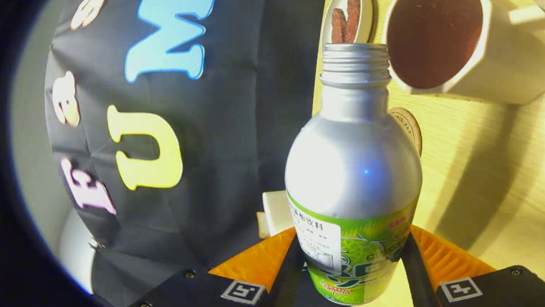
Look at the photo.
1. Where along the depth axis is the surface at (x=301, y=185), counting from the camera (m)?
About 0.093 metres
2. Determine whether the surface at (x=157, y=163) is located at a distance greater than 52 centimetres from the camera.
Yes
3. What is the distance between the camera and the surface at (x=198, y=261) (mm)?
About 857 millimetres
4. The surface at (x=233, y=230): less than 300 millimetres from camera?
No
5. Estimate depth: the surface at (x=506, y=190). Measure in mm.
About 126 millimetres
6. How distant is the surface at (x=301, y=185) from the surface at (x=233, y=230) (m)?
About 0.798 metres
